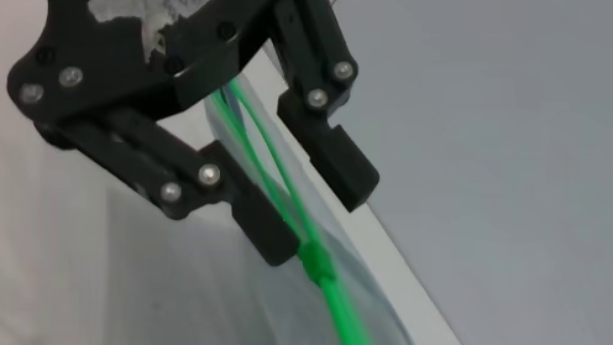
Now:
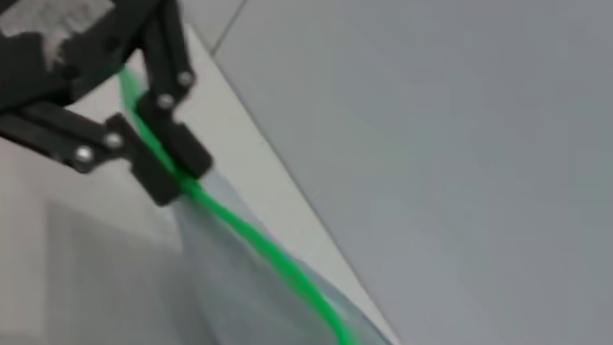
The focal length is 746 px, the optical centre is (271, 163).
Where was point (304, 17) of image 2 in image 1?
[381, 33]
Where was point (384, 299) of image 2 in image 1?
[467, 330]
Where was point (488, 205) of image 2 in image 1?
[584, 232]
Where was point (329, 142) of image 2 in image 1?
[407, 163]
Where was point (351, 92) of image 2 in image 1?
[431, 110]
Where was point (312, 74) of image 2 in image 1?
[389, 92]
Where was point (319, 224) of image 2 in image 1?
[395, 248]
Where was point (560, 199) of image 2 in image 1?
out of view
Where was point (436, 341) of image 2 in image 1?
out of view
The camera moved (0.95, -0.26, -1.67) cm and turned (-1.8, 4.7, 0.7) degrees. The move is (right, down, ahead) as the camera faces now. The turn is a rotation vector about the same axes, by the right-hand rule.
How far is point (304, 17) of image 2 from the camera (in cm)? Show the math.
Same point in image 1: (381, 33)
Lens distortion: small
With the camera's turn undone = (381, 33) rotated by (1.8, -4.7, -0.7) degrees = (318, 9)
Parallax in x = 318 − 304 = 14 px
Pixels from centre = 318 − 271 = 47 px
Depth = (focal length × move right − pixels from centre × move ahead) ÷ parallax = (746 × 0.95 − 47 × (-1.67)) ÷ 14 = (708.7 − (-78.49)) ÷ 14 = 787.19 ÷ 14 = 56.2 cm
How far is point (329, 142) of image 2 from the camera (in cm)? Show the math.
Same point in image 1: (407, 163)
Lens distortion: small
With the camera's turn undone = (407, 163) rotated by (1.8, -4.7, -0.7) degrees = (344, 138)
Parallax in x = 344 − 329 = 15 px
Pixels from centre = 344 − 271 = 73 px
Depth = (focal length × move right − pixels from centre × move ahead) ÷ parallax = (746 × 0.95 − 73 × (-1.67)) ÷ 15 = (708.7 − (-121.91)) ÷ 15 = 830.61 ÷ 15 = 55.4 cm
